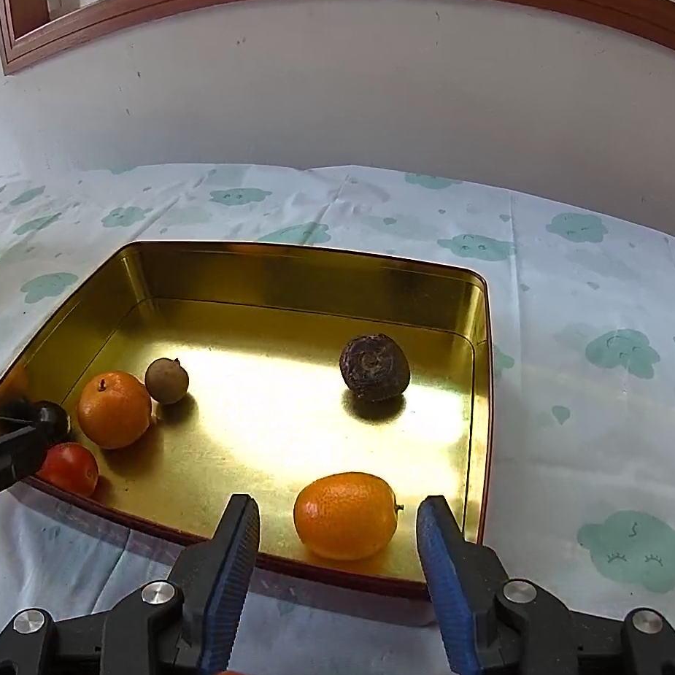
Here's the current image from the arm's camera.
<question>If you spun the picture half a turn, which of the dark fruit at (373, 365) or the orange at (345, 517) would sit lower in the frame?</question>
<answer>the dark fruit</answer>
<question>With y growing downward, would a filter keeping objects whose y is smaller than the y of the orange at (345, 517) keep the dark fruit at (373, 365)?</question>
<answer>yes</answer>
